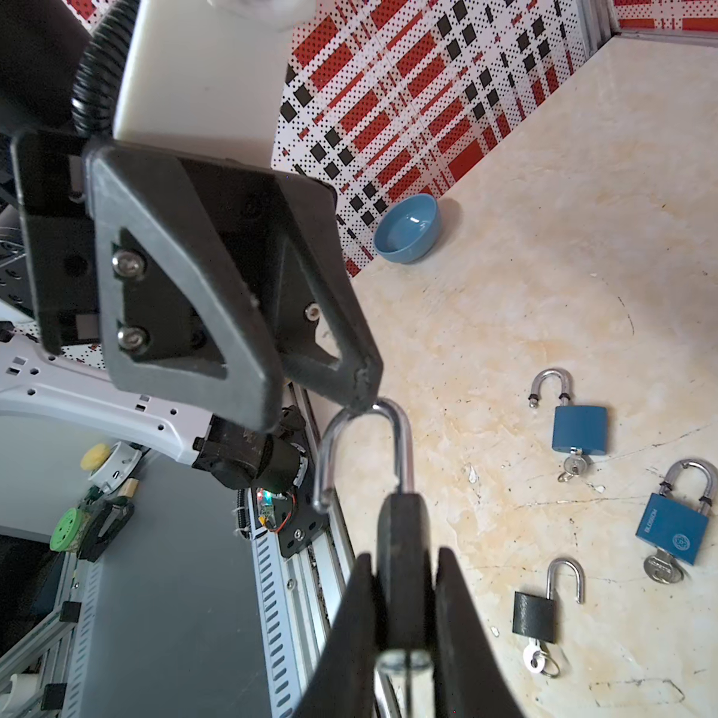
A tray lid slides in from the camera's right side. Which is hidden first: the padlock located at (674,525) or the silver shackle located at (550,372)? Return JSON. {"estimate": "the padlock"}
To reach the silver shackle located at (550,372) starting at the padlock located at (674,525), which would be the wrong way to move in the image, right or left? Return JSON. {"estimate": "right"}
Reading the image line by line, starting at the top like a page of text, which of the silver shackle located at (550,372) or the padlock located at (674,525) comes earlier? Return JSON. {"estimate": "the silver shackle"}
